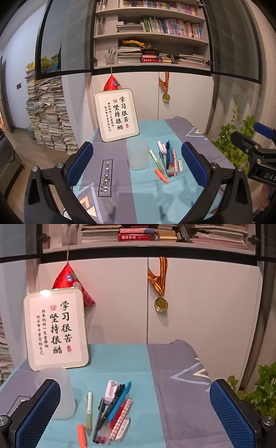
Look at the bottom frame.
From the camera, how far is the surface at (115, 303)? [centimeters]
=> Somewhere near 81.4 centimeters.
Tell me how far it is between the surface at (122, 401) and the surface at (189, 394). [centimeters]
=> That's roughly 16.4 centimeters.
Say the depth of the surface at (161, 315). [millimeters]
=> Roughly 824 millimeters.
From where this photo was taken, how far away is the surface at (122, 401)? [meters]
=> 0.409 meters.
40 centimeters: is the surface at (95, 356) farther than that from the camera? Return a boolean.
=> True
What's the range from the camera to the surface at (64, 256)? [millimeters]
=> Depth: 768 millimeters.
